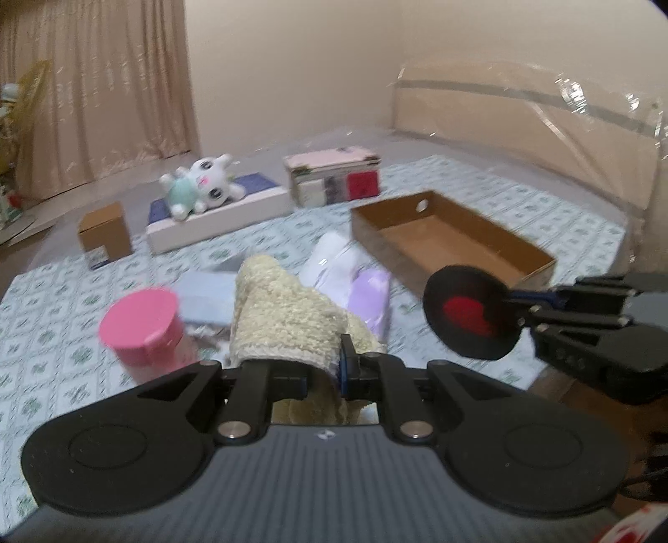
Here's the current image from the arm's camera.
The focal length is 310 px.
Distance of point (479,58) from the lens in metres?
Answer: 1.17
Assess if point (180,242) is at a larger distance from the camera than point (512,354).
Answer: Yes
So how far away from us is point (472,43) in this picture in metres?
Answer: 1.17
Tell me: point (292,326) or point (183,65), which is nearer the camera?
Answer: point (292,326)
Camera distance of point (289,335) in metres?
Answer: 0.11
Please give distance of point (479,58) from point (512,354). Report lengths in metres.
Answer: 1.52
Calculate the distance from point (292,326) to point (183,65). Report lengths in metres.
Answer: 1.66
